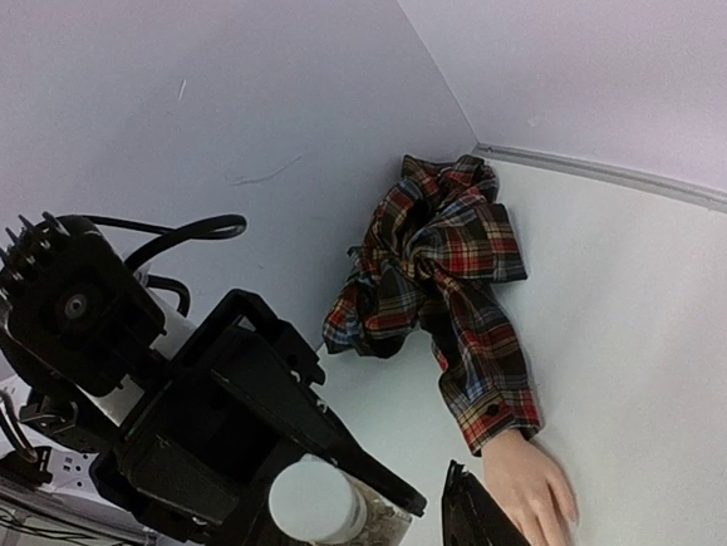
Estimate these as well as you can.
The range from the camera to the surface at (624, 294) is 490 mm.
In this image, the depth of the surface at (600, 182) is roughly 611 mm.
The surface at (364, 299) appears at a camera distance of 657 mm.
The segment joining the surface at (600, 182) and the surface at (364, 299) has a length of 422 mm.
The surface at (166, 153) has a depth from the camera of 524 mm.
